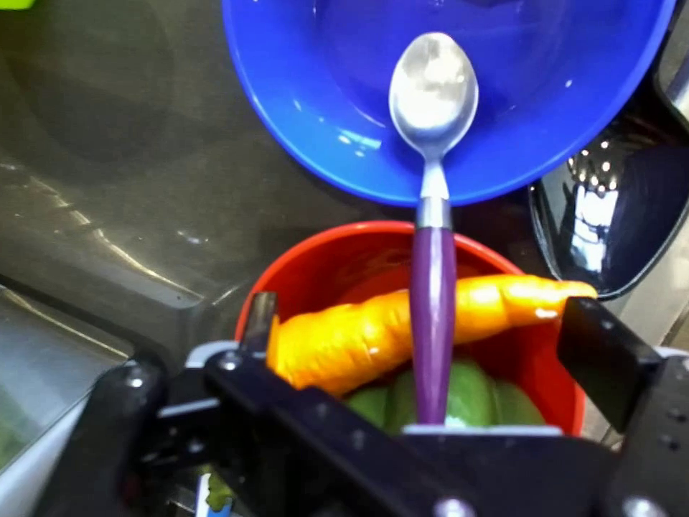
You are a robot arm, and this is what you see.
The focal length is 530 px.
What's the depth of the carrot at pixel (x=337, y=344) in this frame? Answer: 190 mm
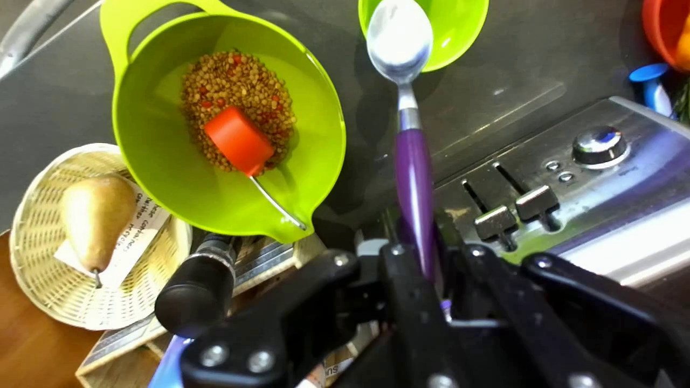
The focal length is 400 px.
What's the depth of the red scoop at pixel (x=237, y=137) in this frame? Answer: 344 mm
